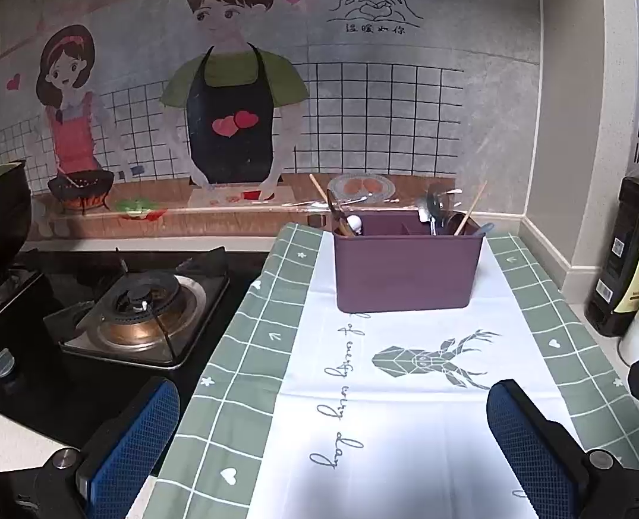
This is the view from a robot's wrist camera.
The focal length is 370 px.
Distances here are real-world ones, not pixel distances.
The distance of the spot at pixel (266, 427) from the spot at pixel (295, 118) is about 48.4 cm.
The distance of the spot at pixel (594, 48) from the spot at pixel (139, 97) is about 75.4 cm.
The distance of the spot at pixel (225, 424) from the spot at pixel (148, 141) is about 56.2 cm.
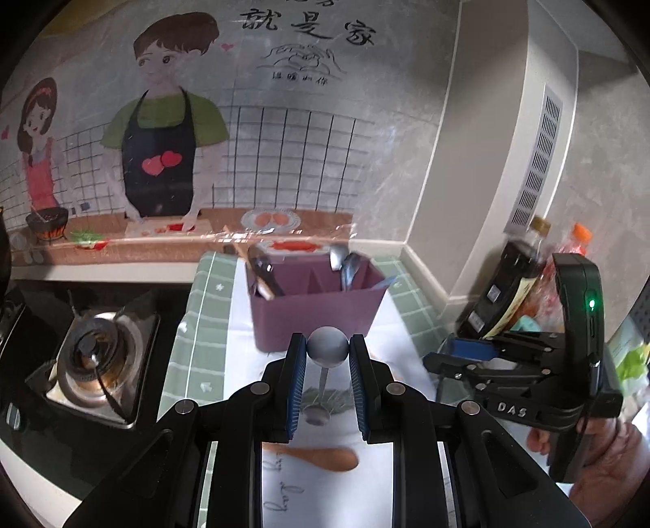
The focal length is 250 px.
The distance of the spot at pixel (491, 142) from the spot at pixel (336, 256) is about 32.3 cm.
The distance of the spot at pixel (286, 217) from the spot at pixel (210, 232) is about 16.0 cm.
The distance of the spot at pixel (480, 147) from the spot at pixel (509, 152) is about 6.5 cm.
